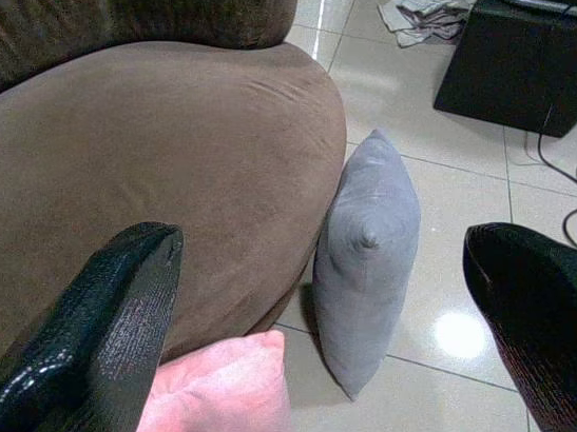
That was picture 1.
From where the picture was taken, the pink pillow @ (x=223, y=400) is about 0.445 metres away.
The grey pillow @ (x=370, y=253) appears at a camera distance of 0.533 metres.
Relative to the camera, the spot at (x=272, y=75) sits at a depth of 0.703 metres.
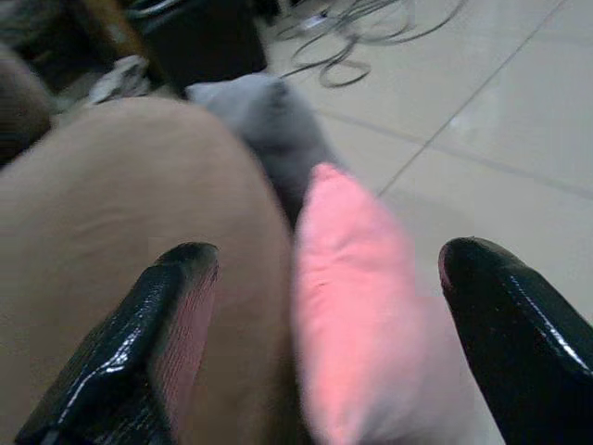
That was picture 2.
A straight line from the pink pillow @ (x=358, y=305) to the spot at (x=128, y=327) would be 0.286 metres long.
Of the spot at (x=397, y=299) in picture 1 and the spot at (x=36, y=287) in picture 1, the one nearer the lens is the spot at (x=36, y=287) in picture 1.
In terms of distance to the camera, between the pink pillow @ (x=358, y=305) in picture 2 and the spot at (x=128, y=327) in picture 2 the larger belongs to the pink pillow @ (x=358, y=305) in picture 2.
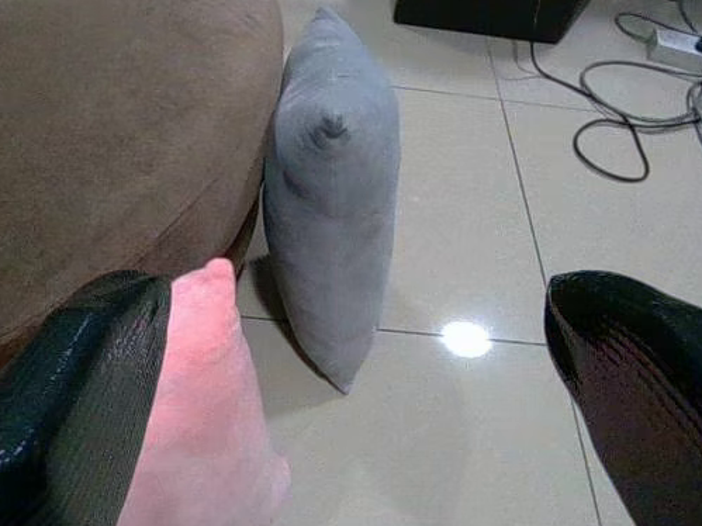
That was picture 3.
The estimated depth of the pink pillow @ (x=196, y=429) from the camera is 0.406 metres.
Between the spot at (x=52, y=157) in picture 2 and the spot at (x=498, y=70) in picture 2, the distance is 1.072 metres.
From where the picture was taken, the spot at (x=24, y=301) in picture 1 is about 0.444 metres away.
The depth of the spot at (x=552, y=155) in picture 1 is 1.164 metres.
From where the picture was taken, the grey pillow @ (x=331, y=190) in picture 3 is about 0.537 metres away.
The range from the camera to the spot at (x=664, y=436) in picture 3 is 0.076 metres.
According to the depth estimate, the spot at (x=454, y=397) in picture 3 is 0.767 metres from the camera.
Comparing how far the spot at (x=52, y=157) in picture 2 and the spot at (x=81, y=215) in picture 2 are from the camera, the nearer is the spot at (x=81, y=215) in picture 2.
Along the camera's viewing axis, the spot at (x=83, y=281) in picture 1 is 0.070 metres out.
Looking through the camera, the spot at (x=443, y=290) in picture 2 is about 0.101 metres away.
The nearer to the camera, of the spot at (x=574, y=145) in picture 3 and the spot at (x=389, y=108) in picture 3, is the spot at (x=389, y=108) in picture 3.
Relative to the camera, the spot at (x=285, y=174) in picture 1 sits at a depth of 0.576 metres.
